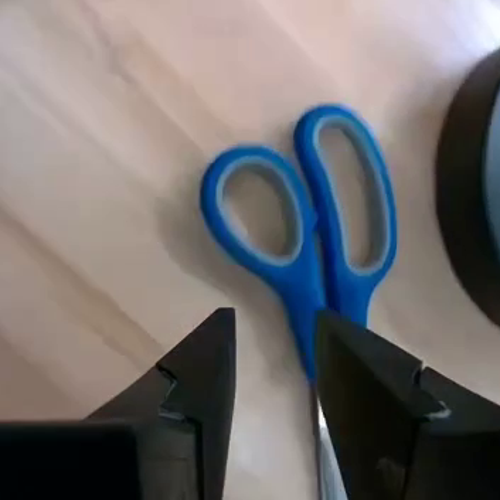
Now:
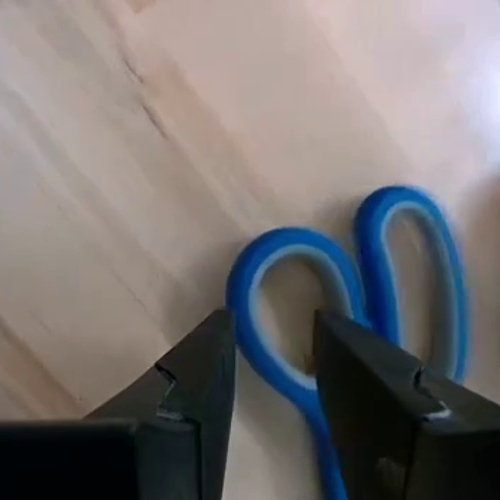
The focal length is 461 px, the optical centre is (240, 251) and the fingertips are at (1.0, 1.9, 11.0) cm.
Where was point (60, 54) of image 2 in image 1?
[53, 39]
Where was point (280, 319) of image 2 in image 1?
[244, 214]
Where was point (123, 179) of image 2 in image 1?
[111, 124]
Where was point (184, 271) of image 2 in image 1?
[166, 188]
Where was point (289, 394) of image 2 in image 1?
[263, 274]
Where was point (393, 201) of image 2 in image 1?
[321, 116]
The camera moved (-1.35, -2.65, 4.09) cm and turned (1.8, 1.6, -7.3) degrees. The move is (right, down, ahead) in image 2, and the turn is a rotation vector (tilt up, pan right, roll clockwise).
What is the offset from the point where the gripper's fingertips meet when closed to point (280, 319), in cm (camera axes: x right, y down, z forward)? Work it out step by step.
Same point in image 1: (244, 214)
Lens distortion: small
Corrected for the turn = (244, 214) rotated by (-1.8, -1.6, 7.3) degrees = (235, 228)
Shift in y = 228 - 319 = -91 px
Pixels from centre = 228 - 251 = -23 px
Depth = (focal length · move down - pixels from centre · move ahead) / shift = (461 · (-2.65) - (-23) · 4.09) / (-91) = (-1221.65 - (-94.07)) / (-91) = -1127.58 / (-91) = 12.4 cm
Right of the camera = (x - centre x) · depth / focal length = (280 - 240) · 12.4 / 461 = 1.1 cm
Down from the camera = (y - centre y) · depth / focal length = (319 - 251) · 12.4 / 461 = 1.8 cm
Offset = (right, down, depth) - fingertips = (1.1, 1.8, 12.4) - (1.0, 1.9, 11.0) = (0.1, -0.1, 1.4) cm
Between the fingers? maybe
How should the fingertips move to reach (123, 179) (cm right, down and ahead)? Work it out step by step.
Same point in image 1: (111, 124)
Lens distortion: small
Corrected for the turn = (111, 124) rotated by (-1.8, -1.6, 7.3) degrees = (115, 122)
Shift in y = 122 - 179 = -57 px
Pixels from centre = 122 - 251 = -129 px
Depth = (focal length · move down - pixels from centre · move ahead) / shift = (461 · (-2.65) - (-129) · 4.09) / (-57) = (-1221.65 - (-527.61)) / (-57) = -694.04 / (-57) = 12.2 cm
Right of the camera = (x - centre x) · depth / focal length = (123 - 240) · 12.2 / 461 = -3.1 cm
Down from the camera = (y - centre y) · depth / focal length = (179 - 251) · 12.2 / 461 = -1.9 cm
Offset = (right, down, depth) - fingertips = (-3.1, -1.9, 12.2) - (1.0, 1.9, 11.0) = (-4.1, -3.8, 1.2) cm
Between the fingers? no
